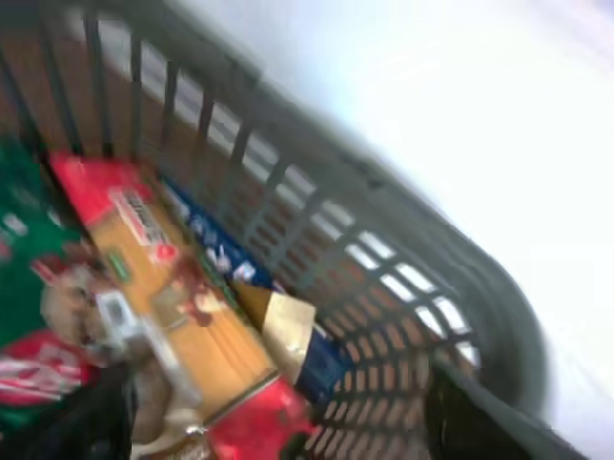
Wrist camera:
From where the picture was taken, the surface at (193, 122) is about 335mm away.
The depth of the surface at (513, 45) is 286mm.
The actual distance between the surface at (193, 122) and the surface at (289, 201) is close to 103mm.
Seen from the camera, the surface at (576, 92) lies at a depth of 285mm.
